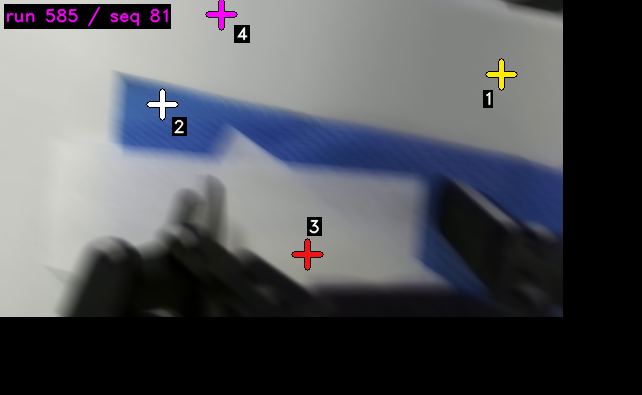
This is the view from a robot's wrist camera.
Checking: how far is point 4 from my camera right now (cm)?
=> 18.4 cm
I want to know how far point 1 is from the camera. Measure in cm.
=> 15.4 cm
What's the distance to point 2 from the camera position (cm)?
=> 20.3 cm
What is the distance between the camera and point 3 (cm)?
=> 18.4 cm
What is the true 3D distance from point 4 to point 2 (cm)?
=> 5.6 cm
